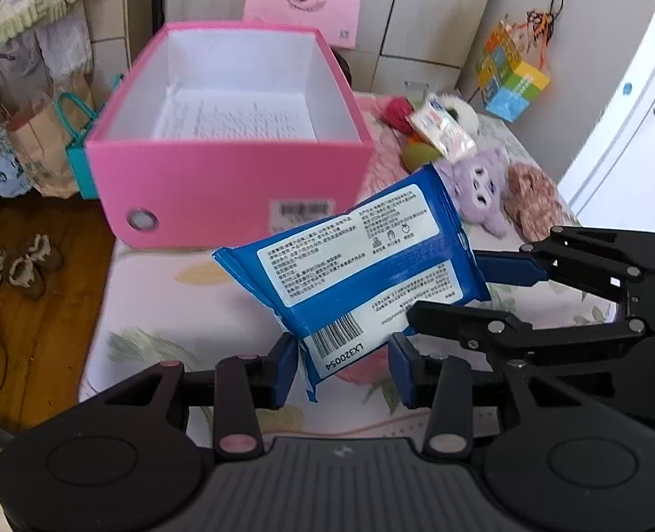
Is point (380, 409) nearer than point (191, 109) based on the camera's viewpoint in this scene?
Yes

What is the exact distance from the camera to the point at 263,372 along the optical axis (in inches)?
4.22

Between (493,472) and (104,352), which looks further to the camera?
(104,352)

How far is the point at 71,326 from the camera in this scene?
0.839 m

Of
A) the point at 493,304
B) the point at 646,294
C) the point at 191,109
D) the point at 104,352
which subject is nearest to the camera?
the point at 646,294

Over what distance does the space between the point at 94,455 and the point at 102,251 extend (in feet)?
3.880

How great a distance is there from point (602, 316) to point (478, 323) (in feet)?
1.023

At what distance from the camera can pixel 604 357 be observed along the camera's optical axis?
10.5 cm

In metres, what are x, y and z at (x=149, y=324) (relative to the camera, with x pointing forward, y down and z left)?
(0.240, 0.044, 0.132)

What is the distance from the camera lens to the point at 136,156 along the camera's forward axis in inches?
7.83

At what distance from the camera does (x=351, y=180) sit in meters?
0.252

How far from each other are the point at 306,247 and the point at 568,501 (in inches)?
5.43

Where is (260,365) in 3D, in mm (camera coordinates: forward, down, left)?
(108, 31, 21)

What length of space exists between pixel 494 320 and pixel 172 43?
46.5cm

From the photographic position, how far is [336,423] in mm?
221

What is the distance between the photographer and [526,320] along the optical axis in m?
0.298

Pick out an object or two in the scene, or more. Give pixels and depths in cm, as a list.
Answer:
- pink box (227,120): 39.8 cm
- blue-and-white wipes pack (360,268): 16.5 cm
- floral bedspread (184,306): 25.2 cm

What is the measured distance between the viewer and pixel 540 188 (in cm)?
37.0
